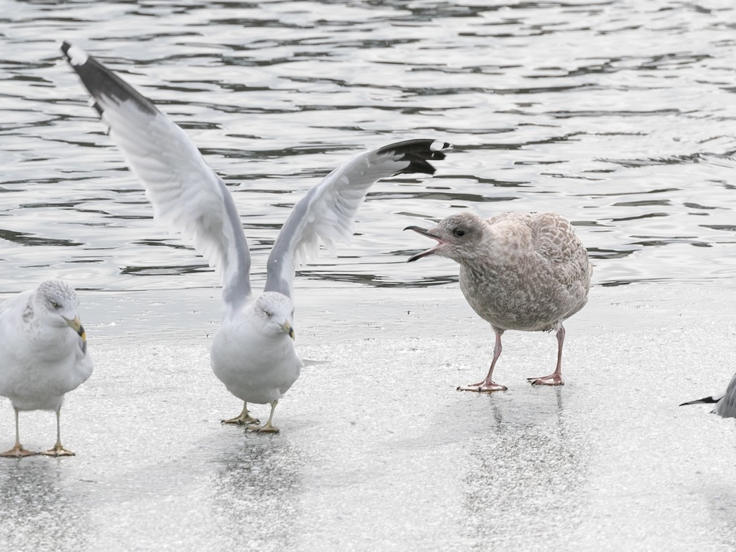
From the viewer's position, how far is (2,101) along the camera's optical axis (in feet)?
98.7

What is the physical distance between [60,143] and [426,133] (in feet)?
12.7

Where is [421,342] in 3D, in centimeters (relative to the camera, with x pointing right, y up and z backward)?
(31, -38, -1498)

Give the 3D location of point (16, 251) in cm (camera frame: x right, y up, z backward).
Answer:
(-271, 19, -2016)

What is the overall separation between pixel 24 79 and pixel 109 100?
19.0m

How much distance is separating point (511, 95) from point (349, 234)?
1797 cm

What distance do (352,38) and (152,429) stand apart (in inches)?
1022

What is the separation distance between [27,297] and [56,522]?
1.66 meters

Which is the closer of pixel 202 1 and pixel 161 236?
pixel 161 236

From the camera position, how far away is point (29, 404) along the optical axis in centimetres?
1118

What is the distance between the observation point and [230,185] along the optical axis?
24072 millimetres

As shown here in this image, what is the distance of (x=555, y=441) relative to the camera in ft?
38.3

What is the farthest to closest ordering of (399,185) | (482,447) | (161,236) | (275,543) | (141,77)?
(141,77) > (399,185) > (161,236) > (482,447) > (275,543)

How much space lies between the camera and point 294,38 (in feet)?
122

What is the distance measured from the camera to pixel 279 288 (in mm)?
13100

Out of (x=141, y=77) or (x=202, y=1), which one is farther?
(x=202, y=1)

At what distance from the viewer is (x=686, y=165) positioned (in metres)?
26.1

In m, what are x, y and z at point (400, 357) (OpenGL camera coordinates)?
(0.18, -0.45, -14.32)

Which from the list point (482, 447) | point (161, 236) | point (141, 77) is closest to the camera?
point (482, 447)

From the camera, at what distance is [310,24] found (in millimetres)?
39746

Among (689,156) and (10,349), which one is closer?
(10,349)

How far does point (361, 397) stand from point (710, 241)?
8500mm

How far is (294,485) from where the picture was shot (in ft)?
34.7
